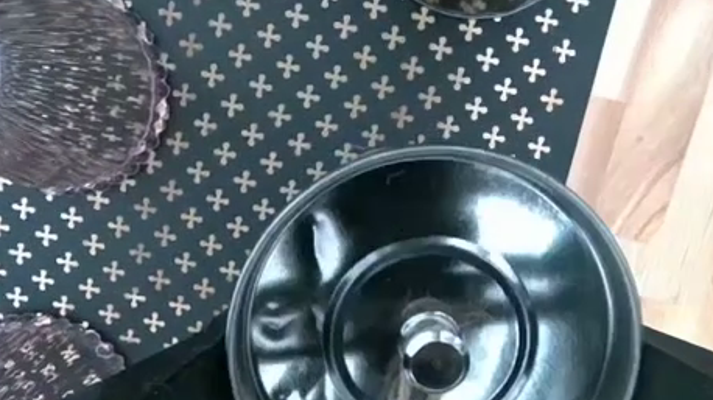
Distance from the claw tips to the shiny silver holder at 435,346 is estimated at 0.023 metres.
